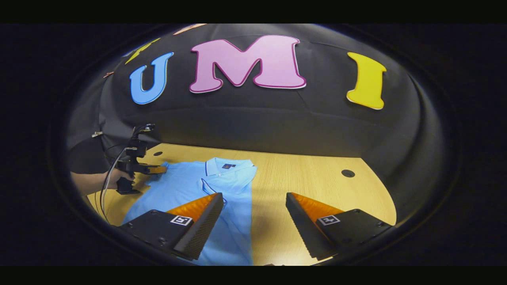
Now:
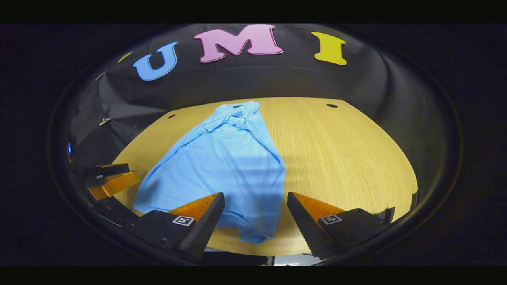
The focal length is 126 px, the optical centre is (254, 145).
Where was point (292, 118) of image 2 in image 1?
hidden
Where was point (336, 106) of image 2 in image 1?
[352, 174]
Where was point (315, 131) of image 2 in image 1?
hidden
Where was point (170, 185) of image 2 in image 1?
out of view
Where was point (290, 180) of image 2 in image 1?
out of view
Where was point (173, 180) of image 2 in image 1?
out of view
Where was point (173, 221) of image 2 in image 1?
on the gripper
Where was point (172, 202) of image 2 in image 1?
out of view
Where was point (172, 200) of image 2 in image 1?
out of view
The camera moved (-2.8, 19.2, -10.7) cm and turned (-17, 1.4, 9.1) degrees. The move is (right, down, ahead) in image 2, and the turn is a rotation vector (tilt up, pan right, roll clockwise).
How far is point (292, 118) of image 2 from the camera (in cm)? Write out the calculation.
In image 1: hidden, so can't triangulate
Depth by eye ≈ 46.1 cm
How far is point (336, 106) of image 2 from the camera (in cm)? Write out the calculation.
In image 1: (352, 174)
Lens distortion: too large to triangulate
Depth by eye ≈ 57.5 cm
